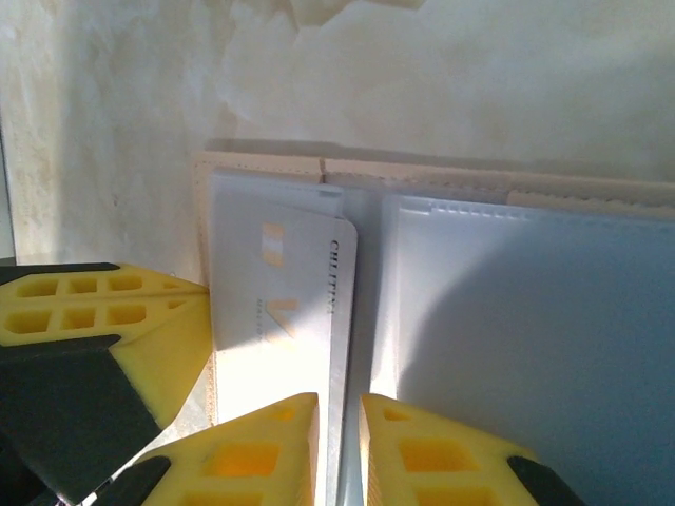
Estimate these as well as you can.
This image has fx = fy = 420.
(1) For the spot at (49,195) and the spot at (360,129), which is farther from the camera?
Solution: the spot at (49,195)
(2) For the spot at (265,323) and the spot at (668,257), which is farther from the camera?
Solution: the spot at (265,323)
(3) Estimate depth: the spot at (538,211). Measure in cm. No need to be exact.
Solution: about 7 cm
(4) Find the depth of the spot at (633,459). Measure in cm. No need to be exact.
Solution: about 7 cm
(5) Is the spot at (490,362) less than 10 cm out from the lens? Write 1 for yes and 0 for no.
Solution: 1
